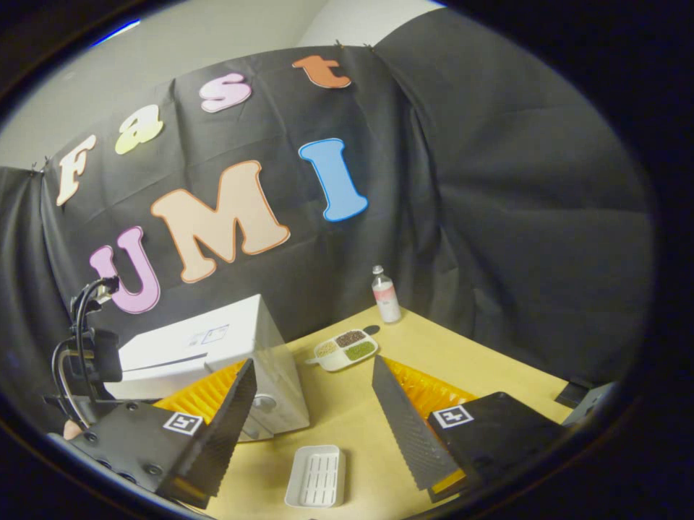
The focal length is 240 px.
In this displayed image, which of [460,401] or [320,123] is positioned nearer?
[460,401]

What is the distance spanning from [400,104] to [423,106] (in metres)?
0.090

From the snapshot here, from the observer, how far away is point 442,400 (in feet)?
0.277

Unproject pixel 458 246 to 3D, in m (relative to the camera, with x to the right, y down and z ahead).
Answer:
(0.436, -0.061, 0.829)

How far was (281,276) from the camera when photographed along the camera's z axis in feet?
2.160

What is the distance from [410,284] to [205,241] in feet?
2.263

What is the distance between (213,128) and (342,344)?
2.710ft

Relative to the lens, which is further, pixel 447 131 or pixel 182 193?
pixel 447 131

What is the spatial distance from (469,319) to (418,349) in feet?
1.764

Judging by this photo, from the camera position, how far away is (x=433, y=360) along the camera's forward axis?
1.423 feet

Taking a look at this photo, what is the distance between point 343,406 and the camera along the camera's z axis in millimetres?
372

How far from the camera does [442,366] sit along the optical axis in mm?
405

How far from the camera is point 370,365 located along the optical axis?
483 mm

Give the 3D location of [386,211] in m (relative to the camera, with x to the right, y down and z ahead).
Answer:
(0.131, -0.178, 0.737)

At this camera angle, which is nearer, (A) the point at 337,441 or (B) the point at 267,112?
(A) the point at 337,441

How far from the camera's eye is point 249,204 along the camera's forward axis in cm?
59.9

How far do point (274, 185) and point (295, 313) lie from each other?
441 mm

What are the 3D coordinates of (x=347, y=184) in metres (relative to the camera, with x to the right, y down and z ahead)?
(0.008, -0.265, 0.691)

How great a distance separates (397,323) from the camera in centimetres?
62.0

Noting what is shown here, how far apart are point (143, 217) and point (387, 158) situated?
0.815 m

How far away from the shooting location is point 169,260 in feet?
1.763

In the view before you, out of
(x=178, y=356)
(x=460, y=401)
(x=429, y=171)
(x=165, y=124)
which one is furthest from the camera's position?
(x=429, y=171)

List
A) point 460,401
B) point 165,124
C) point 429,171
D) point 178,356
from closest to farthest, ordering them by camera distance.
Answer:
point 460,401, point 178,356, point 165,124, point 429,171
